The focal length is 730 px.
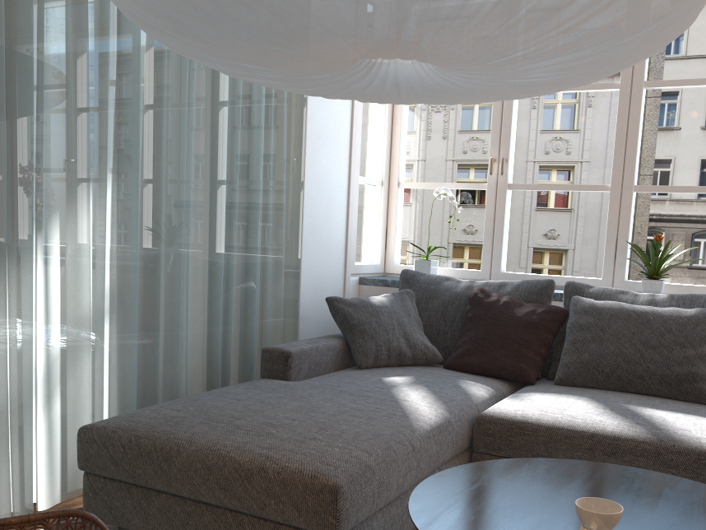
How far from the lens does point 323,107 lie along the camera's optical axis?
151 inches

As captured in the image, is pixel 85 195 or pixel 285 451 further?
pixel 85 195

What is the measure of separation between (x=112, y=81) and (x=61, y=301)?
0.78m

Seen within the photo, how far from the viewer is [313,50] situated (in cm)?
170

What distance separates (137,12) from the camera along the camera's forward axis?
1.75m

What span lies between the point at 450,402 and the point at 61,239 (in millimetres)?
1491

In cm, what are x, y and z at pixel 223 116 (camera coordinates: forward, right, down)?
(315, -54, -62)

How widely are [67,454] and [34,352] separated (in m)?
0.39

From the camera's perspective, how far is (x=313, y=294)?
3845 mm

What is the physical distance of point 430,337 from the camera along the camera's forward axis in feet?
11.8

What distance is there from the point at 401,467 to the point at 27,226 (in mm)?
1387

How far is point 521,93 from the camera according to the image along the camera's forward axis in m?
2.03

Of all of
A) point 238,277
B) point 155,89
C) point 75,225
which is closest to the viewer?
point 75,225

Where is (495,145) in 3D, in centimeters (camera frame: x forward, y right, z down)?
(420, 81, -68)

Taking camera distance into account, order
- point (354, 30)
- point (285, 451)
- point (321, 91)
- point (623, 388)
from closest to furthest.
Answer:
point (354, 30), point (285, 451), point (321, 91), point (623, 388)

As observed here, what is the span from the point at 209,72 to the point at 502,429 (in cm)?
183

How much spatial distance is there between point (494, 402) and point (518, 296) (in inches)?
27.5

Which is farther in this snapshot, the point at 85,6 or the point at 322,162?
the point at 322,162

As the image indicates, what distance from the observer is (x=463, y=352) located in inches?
132

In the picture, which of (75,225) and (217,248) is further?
(217,248)

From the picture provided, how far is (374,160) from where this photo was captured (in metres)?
38.8

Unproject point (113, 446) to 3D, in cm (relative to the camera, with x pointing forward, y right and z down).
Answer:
(220, -73, 55)

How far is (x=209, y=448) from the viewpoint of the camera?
6.82 ft
